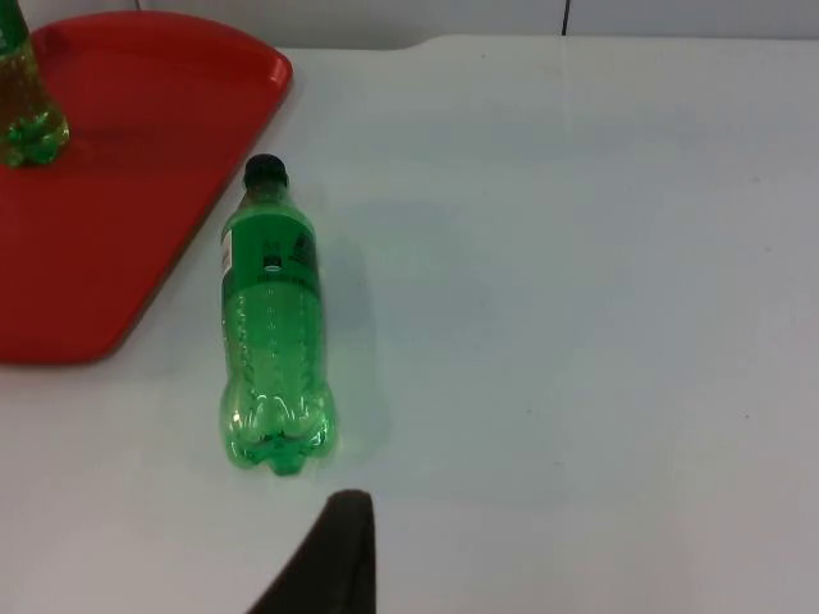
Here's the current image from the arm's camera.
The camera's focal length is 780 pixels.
A gripper closing on the bottle located at column 277, row 415 needs an opening of about 57 mm.
The bottle located at column 277, row 415 sits 418 mm from the camera.
The depth of the red tray located at column 166, row 95 is 670 mm.
